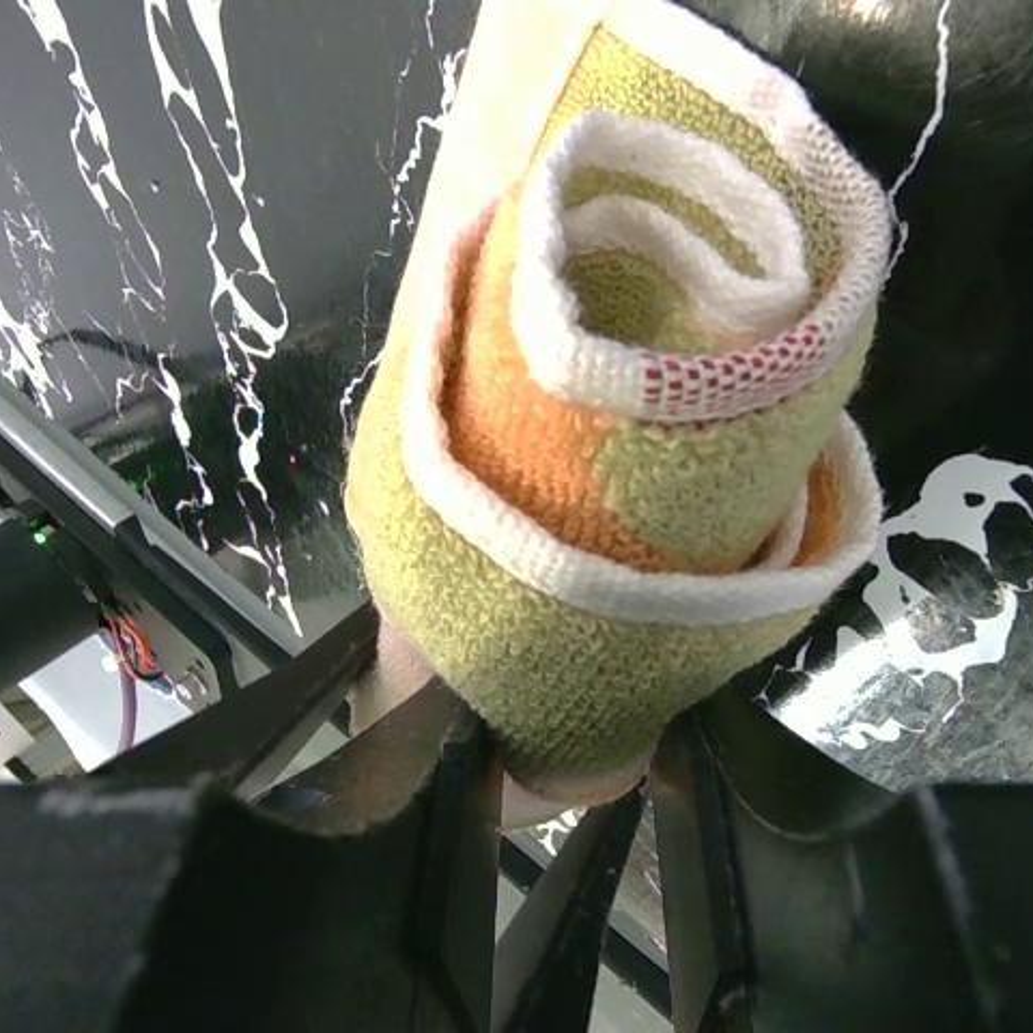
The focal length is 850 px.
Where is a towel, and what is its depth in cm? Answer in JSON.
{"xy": [612, 489], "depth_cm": 8.0}
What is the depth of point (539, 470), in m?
0.08
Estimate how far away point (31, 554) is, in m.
0.35
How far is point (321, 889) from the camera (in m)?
0.05
